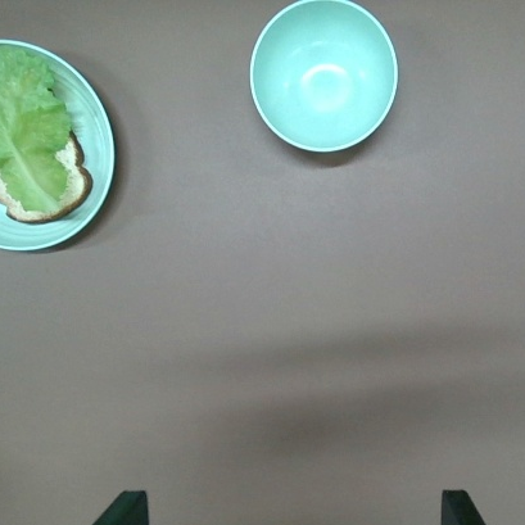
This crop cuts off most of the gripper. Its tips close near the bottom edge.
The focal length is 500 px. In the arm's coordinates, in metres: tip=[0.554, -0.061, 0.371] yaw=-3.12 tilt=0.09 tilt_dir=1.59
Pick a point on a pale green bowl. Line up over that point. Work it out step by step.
Pale green bowl: at (325, 63)
Spot straight below the gripper: (317, 310)
Offset right in the picture ≈ 0.013 m
Offset up in the picture ≈ 0.248 m
Picture right, in the arm's axes = (cos(yaw), sin(yaw)) = (cos(-3.12), sin(-3.12)) = (-1.000, -0.022)
Picture up, in the arm's axes = (-sin(yaw), cos(yaw)) = (0.022, -1.000)
Move = offset right × picture right + offset up × picture up = 0.013 × (-1.000, -0.022) + 0.248 × (0.022, -1.000) = (-0.008, -0.248) m
New position = tip + move = (0.554, -0.061) + (-0.008, -0.248) = (0.546, -0.309) m
Length of the move = √((-0.008)² + (-0.248)²) = 0.248 m
Lined up already (within 0.02 m)? 0.248 ≥ 0.02, so no
